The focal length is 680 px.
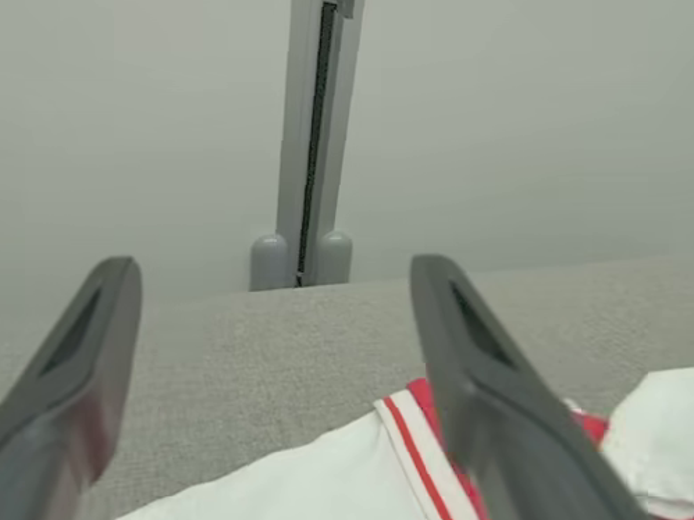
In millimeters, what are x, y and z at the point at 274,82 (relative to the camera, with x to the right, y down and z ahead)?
(-71, -173, 657)

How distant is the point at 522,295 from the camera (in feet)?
1.43

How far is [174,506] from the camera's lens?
247 millimetres

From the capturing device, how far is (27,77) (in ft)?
1.89

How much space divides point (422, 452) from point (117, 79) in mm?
469

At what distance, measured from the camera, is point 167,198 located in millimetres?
680

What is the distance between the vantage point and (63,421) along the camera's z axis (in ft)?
0.24

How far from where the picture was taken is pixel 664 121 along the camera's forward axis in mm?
828

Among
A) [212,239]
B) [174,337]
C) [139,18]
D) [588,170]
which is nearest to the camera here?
[174,337]

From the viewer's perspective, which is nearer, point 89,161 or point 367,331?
point 367,331

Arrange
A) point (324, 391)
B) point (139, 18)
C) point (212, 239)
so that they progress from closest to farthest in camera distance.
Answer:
point (324, 391), point (139, 18), point (212, 239)

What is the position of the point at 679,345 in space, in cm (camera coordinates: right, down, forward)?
(18.2, 4.7, 39.1)

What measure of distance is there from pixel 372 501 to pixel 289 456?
0.125 ft

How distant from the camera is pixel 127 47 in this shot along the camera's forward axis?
594mm

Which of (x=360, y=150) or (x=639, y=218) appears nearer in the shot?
(x=360, y=150)

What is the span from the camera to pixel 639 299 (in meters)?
0.45

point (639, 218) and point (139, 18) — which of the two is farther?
point (639, 218)

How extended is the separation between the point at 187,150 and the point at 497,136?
1.116ft

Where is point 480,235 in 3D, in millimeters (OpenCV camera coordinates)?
(157, -29, 829)

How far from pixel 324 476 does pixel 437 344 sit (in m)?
0.19

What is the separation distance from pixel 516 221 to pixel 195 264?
0.39 meters

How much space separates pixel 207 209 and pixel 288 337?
0.36 metres

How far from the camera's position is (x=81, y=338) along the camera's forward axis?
0.09 meters
